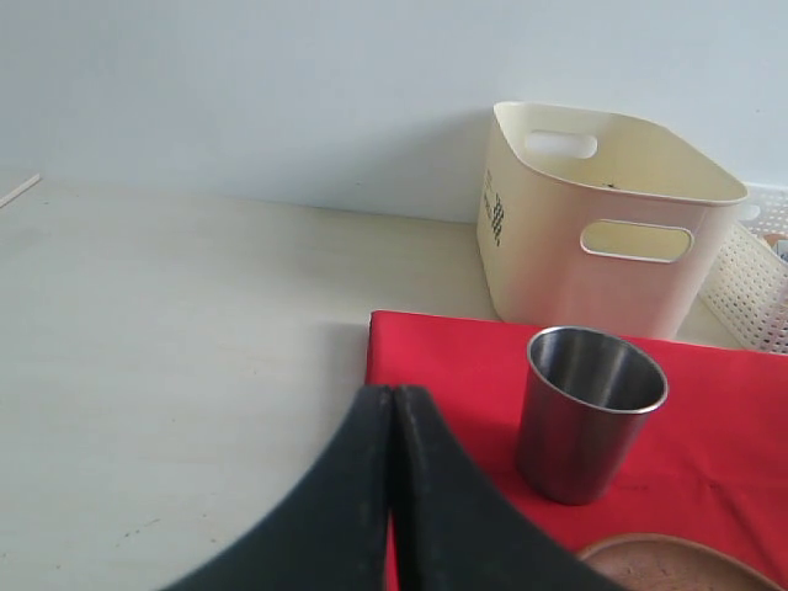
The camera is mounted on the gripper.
Please estimate the real-world length of the steel cup at (591, 414), taking its longest visible dimension. Answer in a sentence.
The object referred to as the steel cup at (591, 414) is roughly 9.8 cm long.
Range to the steel cup at (591, 414)? Answer in a sentence.
Relative to the camera, the steel cup at (591, 414) sits at a depth of 30.5 cm.
